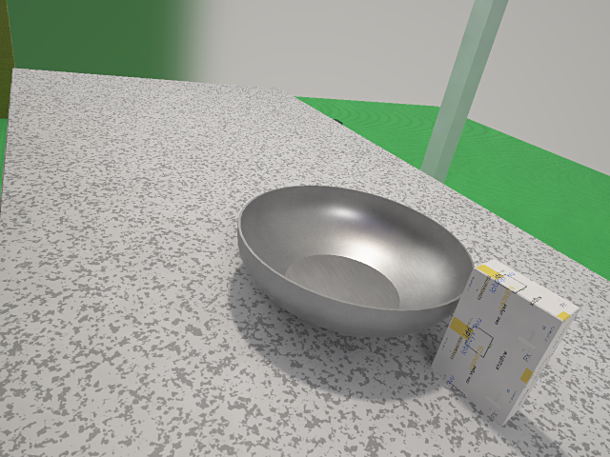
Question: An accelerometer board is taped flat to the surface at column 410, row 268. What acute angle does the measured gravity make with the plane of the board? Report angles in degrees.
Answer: 56

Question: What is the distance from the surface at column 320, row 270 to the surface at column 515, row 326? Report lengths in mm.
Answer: 203

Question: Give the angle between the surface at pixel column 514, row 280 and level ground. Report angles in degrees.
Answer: 0

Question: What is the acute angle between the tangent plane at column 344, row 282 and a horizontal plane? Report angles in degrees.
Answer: 0

